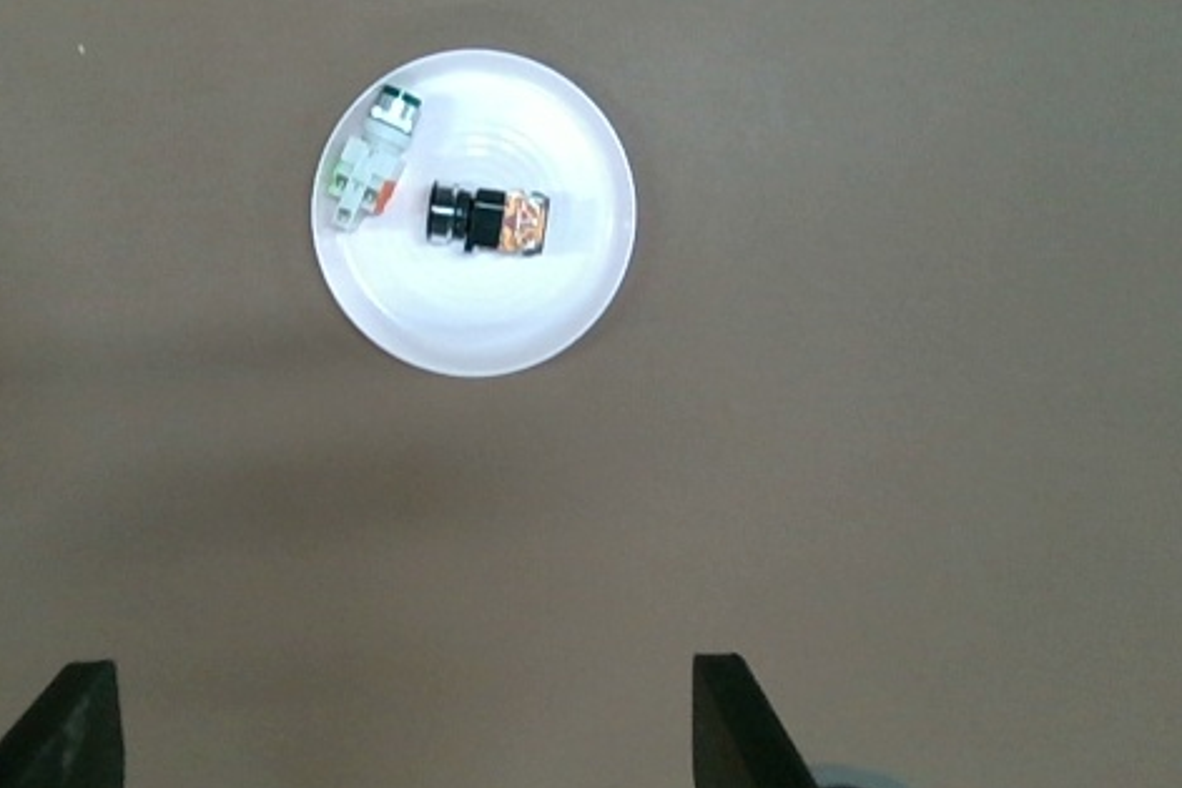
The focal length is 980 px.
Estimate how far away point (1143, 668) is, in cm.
57.9
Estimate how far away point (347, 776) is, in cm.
61.5
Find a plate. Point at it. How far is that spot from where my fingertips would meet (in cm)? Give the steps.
Where the fingertips would meet: at (406, 676), depth ≈ 16.4 cm
Plate: at (505, 124), depth ≈ 55.7 cm
Forward = object depth − fingertip depth = 55.7 − 16.4 = 39.3 cm
Right of the fingertips ≈ 3.1 cm
Down from the fingertips ≈ -17.4 cm
Distance = √(forward² + right² + down²) = √(39.3² + 3.1² + (-17.4)²) = 43.1 cm
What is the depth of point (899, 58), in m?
0.545
